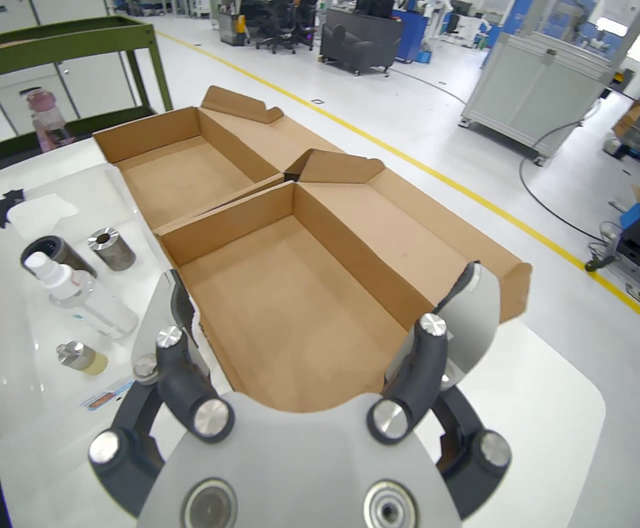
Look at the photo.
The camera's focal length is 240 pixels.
How far from the camera would you say the point at (148, 252) is? -> 36.0 centimetres
How far from the camera would you say the point at (452, 69) is? -> 421.2 centimetres
How far from the camera would you say the point at (143, 8) is? -> 440.1 centimetres
How far from the camera would you say the point at (193, 123) is? -> 53.5 centimetres
